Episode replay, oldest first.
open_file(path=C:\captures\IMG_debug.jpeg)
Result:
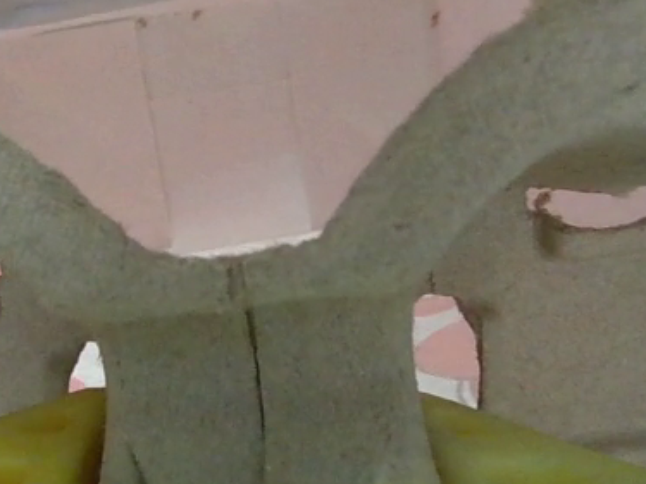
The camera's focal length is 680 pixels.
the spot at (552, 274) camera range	9.7 cm
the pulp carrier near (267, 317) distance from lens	6.9 cm
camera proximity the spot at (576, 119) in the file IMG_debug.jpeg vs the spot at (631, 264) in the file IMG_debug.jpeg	The spot at (576, 119) in the file IMG_debug.jpeg
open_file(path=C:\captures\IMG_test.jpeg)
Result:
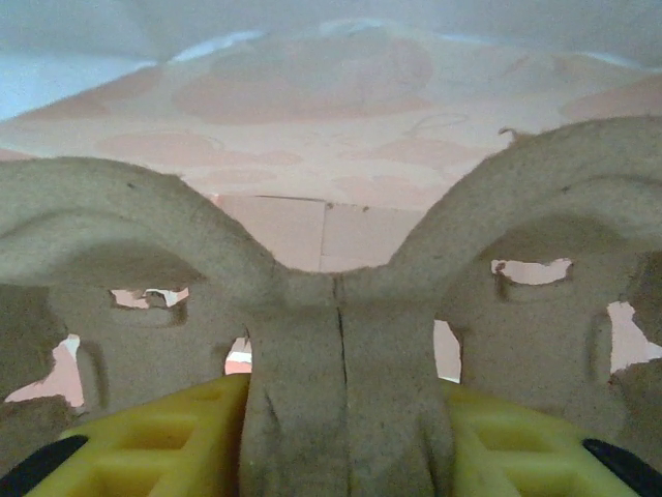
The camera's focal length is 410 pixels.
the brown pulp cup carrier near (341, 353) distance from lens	6.3 cm
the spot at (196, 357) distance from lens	9.2 cm
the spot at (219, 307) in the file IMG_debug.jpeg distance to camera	6.8 cm
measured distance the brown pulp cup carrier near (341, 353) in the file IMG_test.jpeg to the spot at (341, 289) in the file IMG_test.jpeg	1.0 cm
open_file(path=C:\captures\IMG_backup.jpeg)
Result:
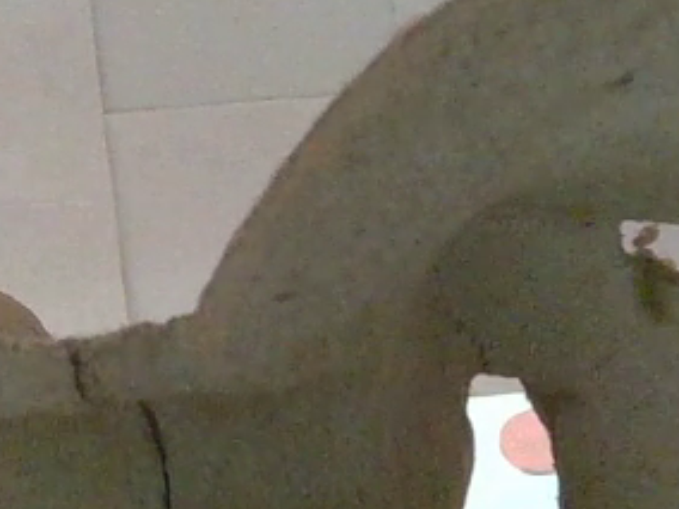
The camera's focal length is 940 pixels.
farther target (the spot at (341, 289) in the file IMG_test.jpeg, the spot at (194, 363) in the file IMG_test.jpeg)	The spot at (194, 363) in the file IMG_test.jpeg
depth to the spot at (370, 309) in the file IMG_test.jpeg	6.3 cm
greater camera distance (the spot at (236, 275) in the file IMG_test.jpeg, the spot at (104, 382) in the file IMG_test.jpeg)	The spot at (104, 382) in the file IMG_test.jpeg
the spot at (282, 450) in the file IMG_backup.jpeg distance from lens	6.6 cm
